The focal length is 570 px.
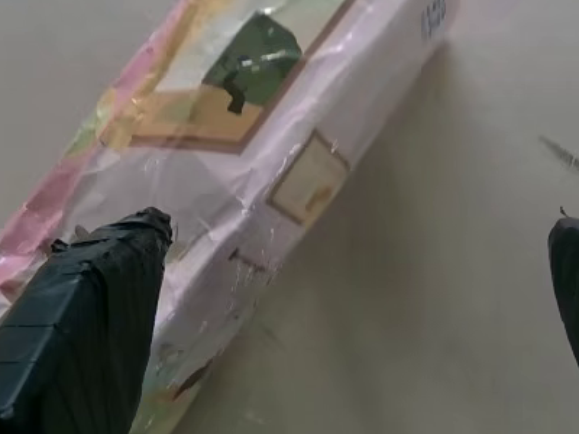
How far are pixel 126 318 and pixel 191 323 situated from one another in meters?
0.05

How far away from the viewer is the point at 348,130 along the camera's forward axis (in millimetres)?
138

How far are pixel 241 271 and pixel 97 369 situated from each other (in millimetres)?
65

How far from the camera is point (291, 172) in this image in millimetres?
131

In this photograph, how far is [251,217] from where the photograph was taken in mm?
129

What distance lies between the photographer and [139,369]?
0.296 ft

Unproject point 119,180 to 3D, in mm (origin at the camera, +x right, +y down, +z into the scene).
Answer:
(-42, -9, 142)

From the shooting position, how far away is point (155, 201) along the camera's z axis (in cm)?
13.6

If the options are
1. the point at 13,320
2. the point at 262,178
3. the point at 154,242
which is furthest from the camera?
the point at 262,178

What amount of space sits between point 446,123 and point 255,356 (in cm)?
8.7

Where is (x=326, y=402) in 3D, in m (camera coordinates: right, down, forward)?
(0.010, 0.050, 0.155)

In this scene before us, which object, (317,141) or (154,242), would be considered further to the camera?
(317,141)

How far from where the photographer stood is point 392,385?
0.490 feet

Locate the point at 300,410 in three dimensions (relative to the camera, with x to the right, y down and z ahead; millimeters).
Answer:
(3, 52, 157)

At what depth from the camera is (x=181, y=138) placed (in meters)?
0.14

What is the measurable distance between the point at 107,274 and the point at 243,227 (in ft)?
0.18

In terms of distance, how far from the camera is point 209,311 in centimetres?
13.5

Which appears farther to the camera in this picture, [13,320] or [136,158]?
[136,158]

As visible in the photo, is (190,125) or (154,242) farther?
(190,125)

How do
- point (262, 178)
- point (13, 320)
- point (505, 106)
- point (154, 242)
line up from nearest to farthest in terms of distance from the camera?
1. point (13, 320)
2. point (154, 242)
3. point (262, 178)
4. point (505, 106)

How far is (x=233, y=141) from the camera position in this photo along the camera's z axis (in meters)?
0.13
